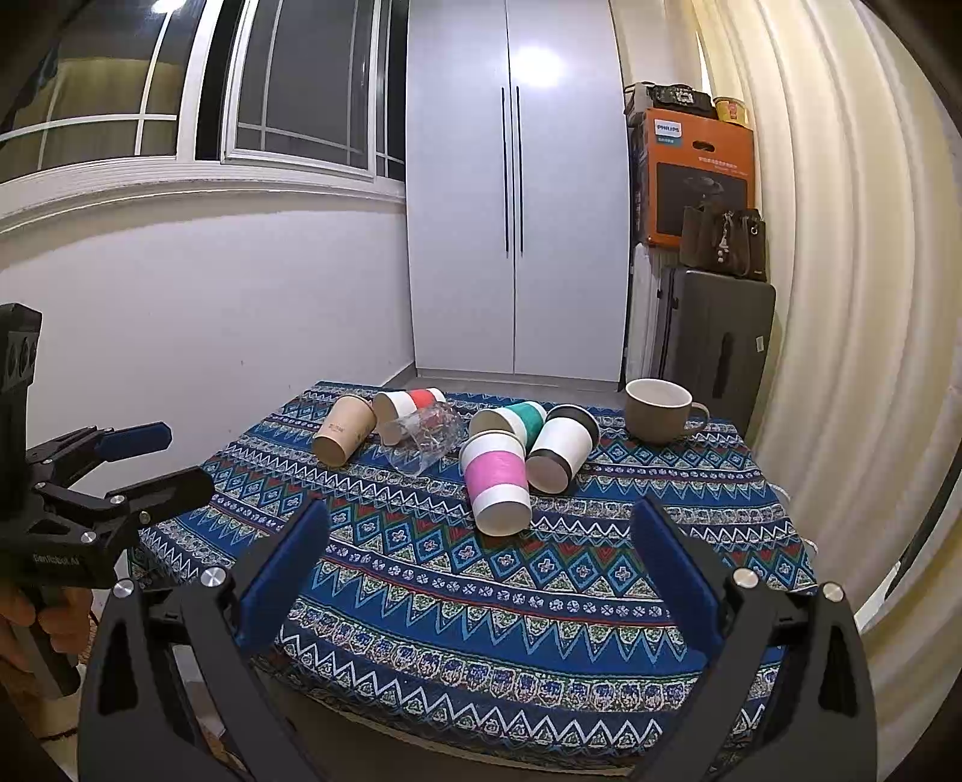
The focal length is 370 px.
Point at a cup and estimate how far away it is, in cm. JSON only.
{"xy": [569, 435], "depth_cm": 40.4}
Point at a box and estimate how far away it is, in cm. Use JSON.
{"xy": [689, 159], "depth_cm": 92.4}
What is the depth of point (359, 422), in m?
0.47
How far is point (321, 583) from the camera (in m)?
0.28
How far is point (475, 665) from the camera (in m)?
0.22
